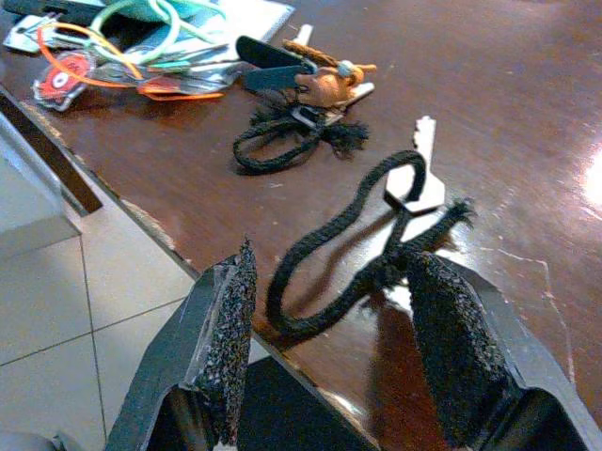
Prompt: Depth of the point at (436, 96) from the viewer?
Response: about 19 cm

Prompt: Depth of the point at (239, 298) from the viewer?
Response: about 9 cm

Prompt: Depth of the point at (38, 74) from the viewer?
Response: about 21 cm

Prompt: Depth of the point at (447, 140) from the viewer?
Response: about 17 cm

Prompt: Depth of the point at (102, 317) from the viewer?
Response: about 85 cm

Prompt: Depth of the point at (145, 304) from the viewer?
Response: about 86 cm

